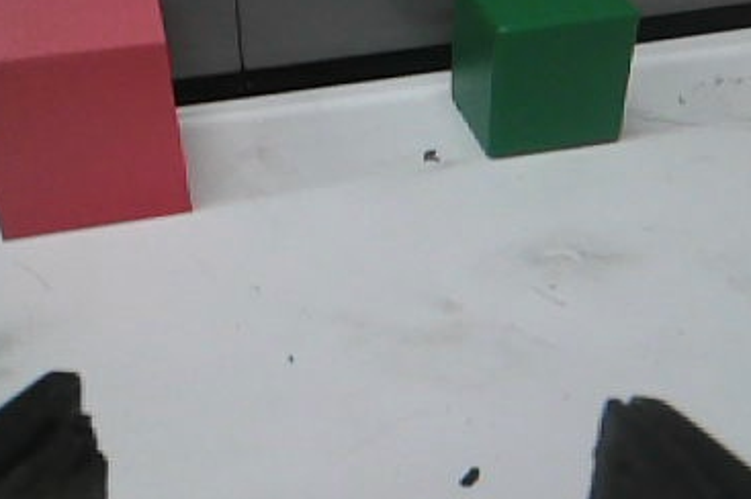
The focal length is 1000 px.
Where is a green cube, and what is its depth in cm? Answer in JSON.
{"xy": [543, 29], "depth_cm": 32.0}
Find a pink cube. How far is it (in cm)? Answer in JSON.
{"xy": [62, 70], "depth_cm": 28.5}
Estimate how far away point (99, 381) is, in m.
0.263
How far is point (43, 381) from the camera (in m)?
0.107
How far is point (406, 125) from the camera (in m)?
0.365
